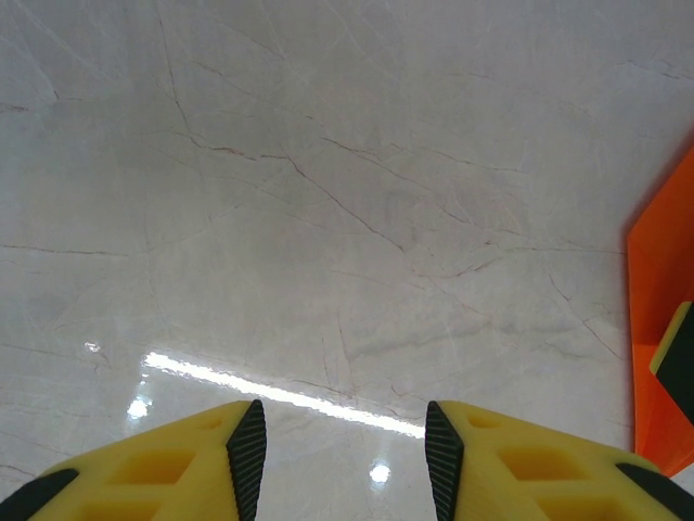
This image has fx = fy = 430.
how far away is point (519, 358) from the camera in this shot
(a) 1.4 in
(b) 4.4 in
(c) 2.5 in
(d) 7.7 in
=> (d) 7.7 in
Not the pixel distance, the real one: how far is point (517, 140) from point (539, 345)?
(a) 5.2 in
(b) 7.3 in
(c) 3.7 in
=> (c) 3.7 in
If I'm looking through this camera, how far away is point (517, 140)?
(a) 7.1 in
(b) 5.0 in
=> (a) 7.1 in
What's the distance from my viewpoint to point (225, 382)?
(a) 4.2 in
(b) 6.9 in
=> (b) 6.9 in
Does point (107, 287) lie beyond 10 in of the camera?
(a) Yes
(b) No
=> (b) No
